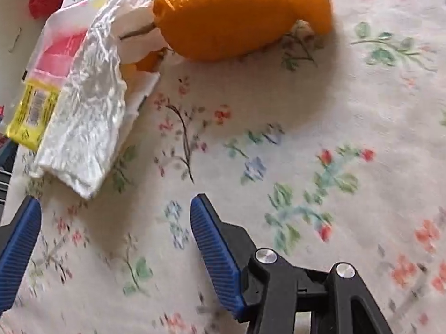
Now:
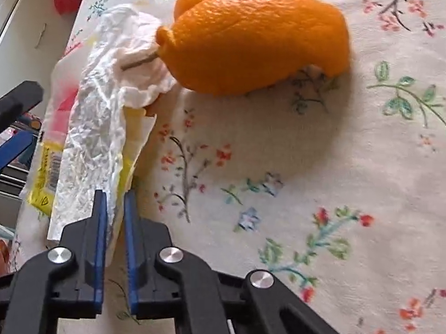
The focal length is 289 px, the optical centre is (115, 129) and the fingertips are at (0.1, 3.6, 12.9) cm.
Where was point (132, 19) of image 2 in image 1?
out of view
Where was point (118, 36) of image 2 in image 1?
out of view
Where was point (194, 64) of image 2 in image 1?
[191, 28]
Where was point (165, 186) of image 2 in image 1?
[165, 151]
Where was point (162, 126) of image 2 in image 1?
[157, 96]
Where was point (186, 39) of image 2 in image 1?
[185, 3]
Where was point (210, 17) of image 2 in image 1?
out of view
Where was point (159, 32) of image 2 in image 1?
[157, 1]
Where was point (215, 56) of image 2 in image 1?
[212, 19]
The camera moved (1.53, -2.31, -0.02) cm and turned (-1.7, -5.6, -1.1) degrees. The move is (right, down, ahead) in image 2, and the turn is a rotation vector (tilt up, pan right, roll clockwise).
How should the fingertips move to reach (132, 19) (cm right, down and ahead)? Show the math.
In image 1: out of view, so can't triangulate
Estimated depth ≈ 15.8 cm
Right of the camera ≈ 1.0 cm
Down from the camera ≈ -6.4 cm
From the fingertips = (right, down, depth) - fingertips = (1.0, -6.4, 15.8) - (0.1, 3.6, 12.9) = (0.9, -10.0, 2.9) cm
Between the fingers? no
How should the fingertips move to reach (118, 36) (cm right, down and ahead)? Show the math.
In image 1: out of view, so can't triangulate
Estimated depth ≈ 16.0 cm
Right of the camera ≈ 0.1 cm
Down from the camera ≈ -5.4 cm
From the fingertips = (right, down, depth) - fingertips = (0.1, -5.4, 16.0) - (0.1, 3.6, 12.9) = (0.0, -9.0, 3.1) cm
Between the fingers? no
